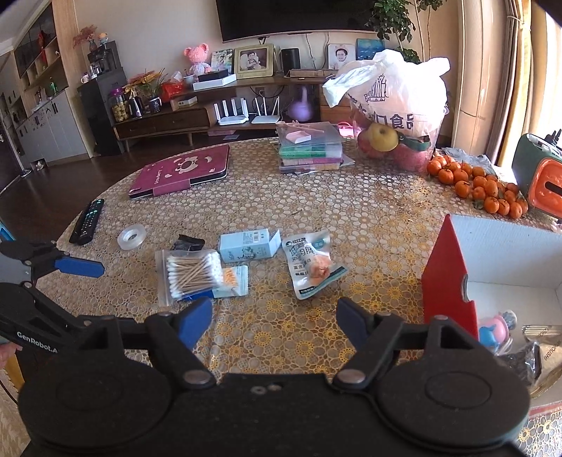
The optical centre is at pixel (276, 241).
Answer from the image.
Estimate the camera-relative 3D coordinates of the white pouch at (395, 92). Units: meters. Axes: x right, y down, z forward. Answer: (0.215, -0.263, 0.379)
